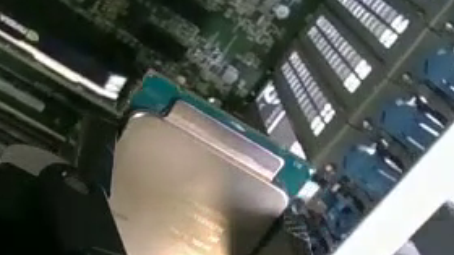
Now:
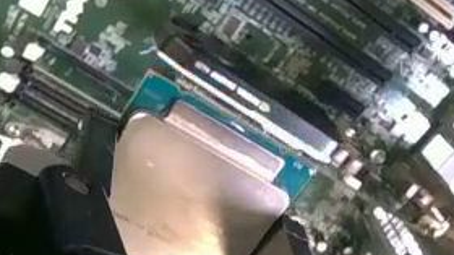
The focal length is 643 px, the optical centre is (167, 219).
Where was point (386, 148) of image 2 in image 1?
[221, 97]
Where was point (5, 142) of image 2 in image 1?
out of view
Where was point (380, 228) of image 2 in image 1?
hidden
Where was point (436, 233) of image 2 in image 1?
hidden
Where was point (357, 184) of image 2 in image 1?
hidden
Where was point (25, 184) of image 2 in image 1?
on the gripper
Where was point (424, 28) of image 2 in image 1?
out of view
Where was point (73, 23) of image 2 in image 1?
out of view
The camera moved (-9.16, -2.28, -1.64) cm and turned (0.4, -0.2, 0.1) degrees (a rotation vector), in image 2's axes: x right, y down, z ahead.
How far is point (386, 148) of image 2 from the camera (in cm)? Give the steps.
Match in image 1: (221, 97)
Lens distortion: small
With the camera's turn undone = (221, 97) rotated by (-0.4, 0.2, -0.1) degrees = (223, 102)
Shift in x = 223 - 386 = -163 px
Pixels from centre = 223 - 167 = 56 px
Depth = (focal length × move right - pixels from centre × move ahead) / shift = (643 × (-9.16) - 56 × (-1.64)) / (-163) = (-5889.88 - (-91.84)) / (-163) = -5798.04 / (-163) = 35.6 cm
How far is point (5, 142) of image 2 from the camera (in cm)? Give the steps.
Match in image 1: out of view, so can't triangulate
Depth ≈ 33.7 cm
